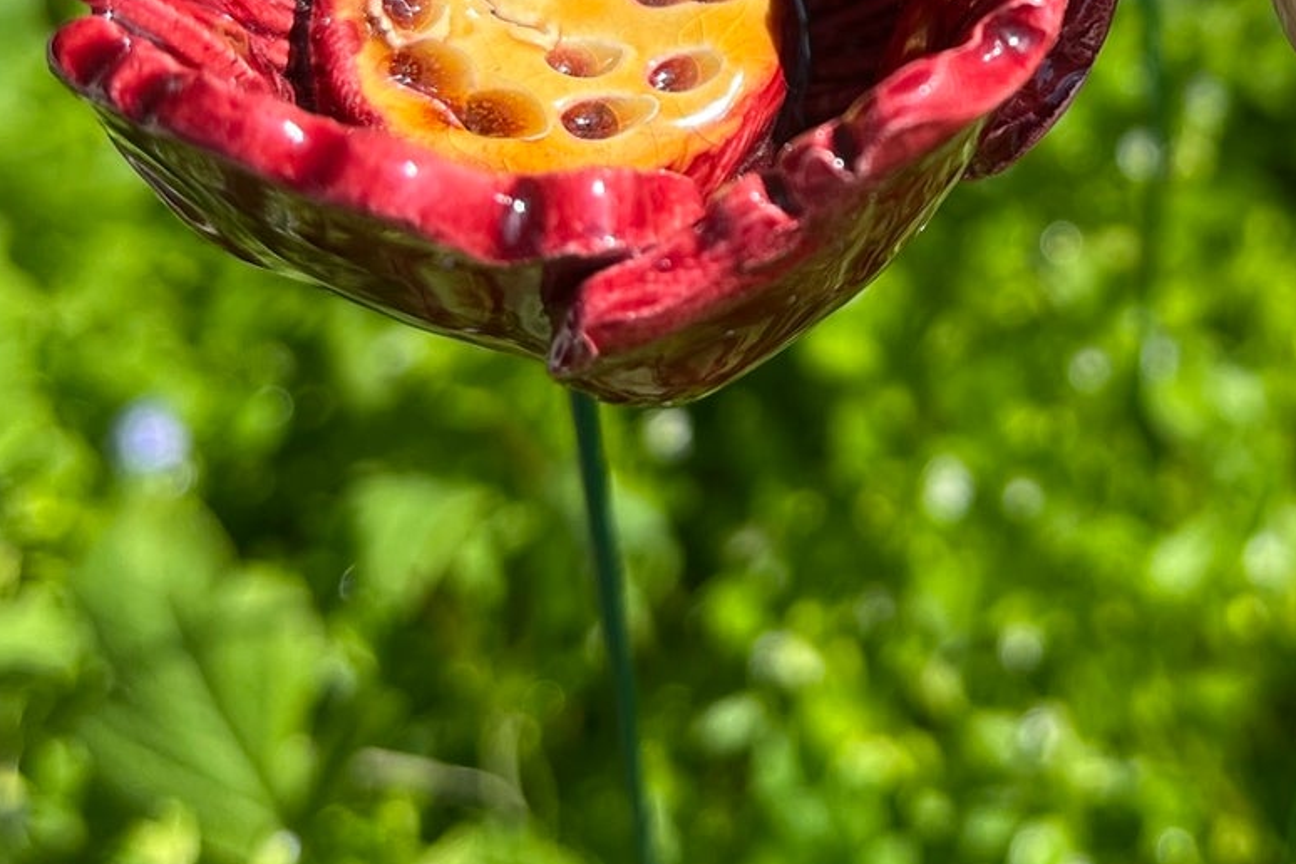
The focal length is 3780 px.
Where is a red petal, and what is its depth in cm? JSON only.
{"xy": [359, 191], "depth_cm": 21.4}
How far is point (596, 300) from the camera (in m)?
0.218
